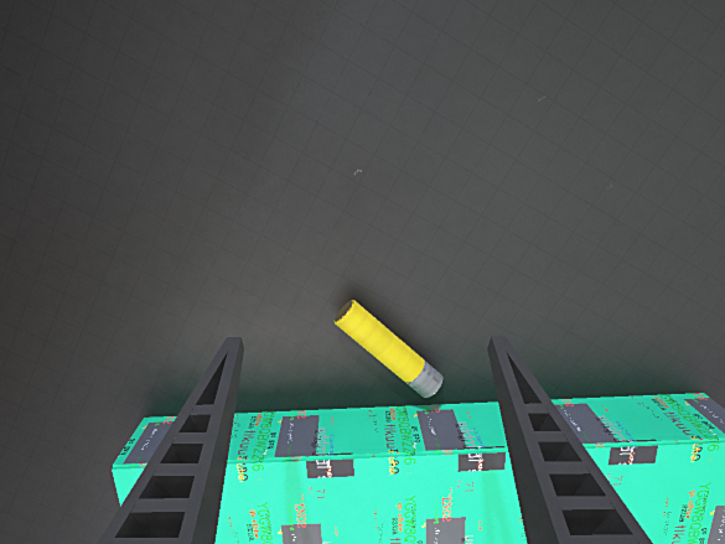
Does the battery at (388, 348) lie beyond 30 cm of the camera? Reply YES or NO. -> NO
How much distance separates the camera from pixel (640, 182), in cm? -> 16.5
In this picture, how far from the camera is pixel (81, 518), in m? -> 0.199
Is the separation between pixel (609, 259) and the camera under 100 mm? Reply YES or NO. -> NO
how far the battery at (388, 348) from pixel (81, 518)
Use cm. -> 14.9
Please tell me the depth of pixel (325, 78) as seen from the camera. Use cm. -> 15.2
